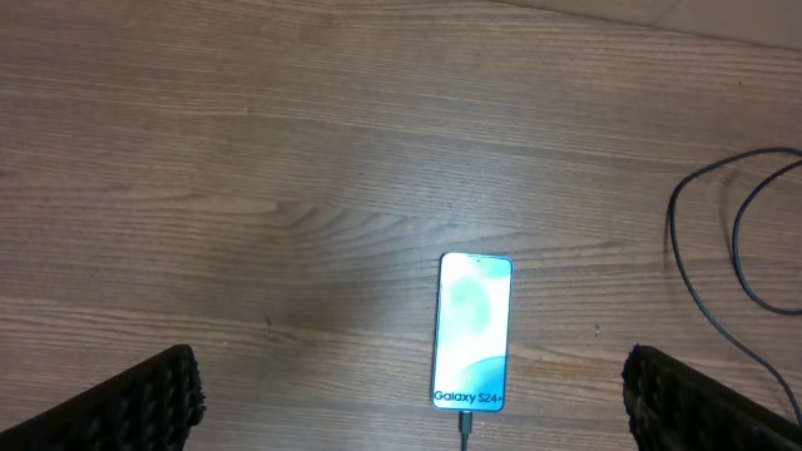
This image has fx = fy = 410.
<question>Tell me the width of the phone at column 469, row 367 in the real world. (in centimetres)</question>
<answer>7.4 centimetres</answer>
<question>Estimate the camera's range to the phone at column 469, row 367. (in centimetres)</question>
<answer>41.5 centimetres</answer>
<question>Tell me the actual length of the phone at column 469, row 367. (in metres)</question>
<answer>0.159 metres</answer>
